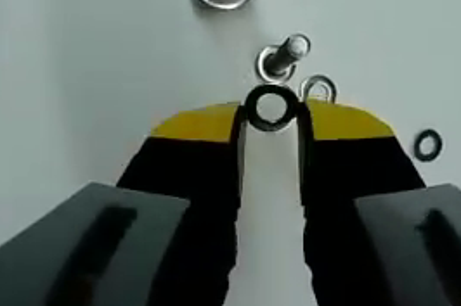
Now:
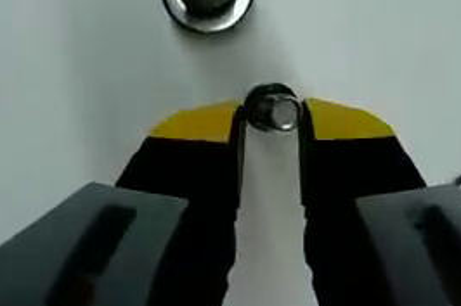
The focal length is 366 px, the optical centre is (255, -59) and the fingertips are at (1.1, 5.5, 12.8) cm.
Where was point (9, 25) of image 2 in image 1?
[42, 7]
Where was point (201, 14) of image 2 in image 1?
out of view
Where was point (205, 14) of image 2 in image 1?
out of view
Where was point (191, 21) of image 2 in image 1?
out of view
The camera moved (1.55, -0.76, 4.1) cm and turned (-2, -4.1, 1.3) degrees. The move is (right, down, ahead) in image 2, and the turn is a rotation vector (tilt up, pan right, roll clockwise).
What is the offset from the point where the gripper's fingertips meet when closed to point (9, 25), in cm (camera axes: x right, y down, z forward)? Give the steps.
Match in image 1: (42, 7)
Lens distortion: too large to triangulate
Depth by eye ≈ 14.5 cm
Right of the camera ≈ -12.0 cm
Down from the camera ≈ 4.1 cm
Offset = (right, down, depth) − fingertips = (-12.0, 4.1, 14.5) − (1.1, 5.5, 12.8) = (-13.1, -1.4, 1.7) cm
Between the fingers? no
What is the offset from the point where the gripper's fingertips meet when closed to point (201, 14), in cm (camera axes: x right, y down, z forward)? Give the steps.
Match in image 1: out of view, so can't triangulate
Depth by eye ≈ 13.4 cm
Right of the camera = (x − centre x) × depth ÷ focal length = (201 − 255) × 13.4 ÷ 366 = -2.0 cm
Down from the camera = (y − centre y) × depth ÷ focal length = (14 − (-59)) × 13.4 ÷ 366 = 2.7 cm
Offset = (right, down, depth) − fingertips = (-2.0, 2.7, 13.4) − (1.1, 5.5, 12.8) = (-3.1, -2.8, 0.6) cm
Between the fingers? no
